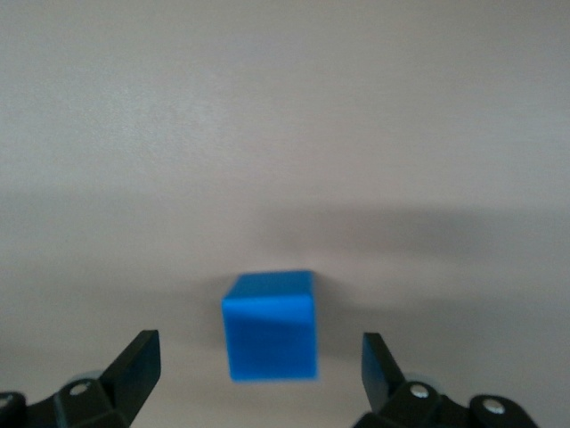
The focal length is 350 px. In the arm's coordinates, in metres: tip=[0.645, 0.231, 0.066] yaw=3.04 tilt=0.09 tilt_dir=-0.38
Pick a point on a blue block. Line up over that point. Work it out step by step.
Blue block: pixel (268, 308)
Where the gripper would land: (270, 320)
Gap right in the image ≈ -0.001 m
Gap up in the image ≈ 0.008 m
Image right, in the arm's axes = (cos(yaw), sin(yaw)) = (cos(3.04), sin(3.04)) = (-0.995, 0.101)
Image up, in the arm's axes = (-sin(yaw), cos(yaw)) = (-0.101, -0.995)
Move = gap right * image right + gap up * image up = -0.001 * (-0.995, 0.101) + 0.008 * (-0.101, -0.995) = (0.000, -0.008) m
Goal = tip + move = (0.645, 0.231) + (0.000, -0.008) = (0.645, 0.223) m
Length of the move = sqrt(0.000^2 + (-0.008)^2) = 0.008 m
Lined up before the move (within 0.02 m)? 0.008 < 0.02, so yes
